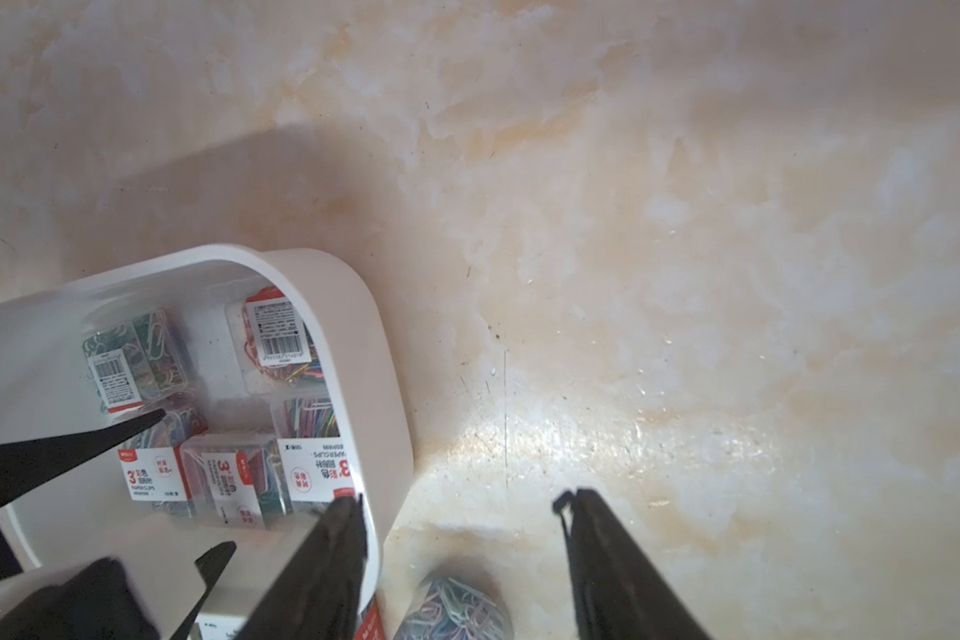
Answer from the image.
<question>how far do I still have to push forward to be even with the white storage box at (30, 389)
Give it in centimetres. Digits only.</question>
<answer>15.7</answer>
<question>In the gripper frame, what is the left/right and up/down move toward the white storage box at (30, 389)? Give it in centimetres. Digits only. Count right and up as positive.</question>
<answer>[-26.7, -9.9]</answer>
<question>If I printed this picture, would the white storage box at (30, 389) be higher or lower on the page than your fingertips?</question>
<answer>higher</answer>
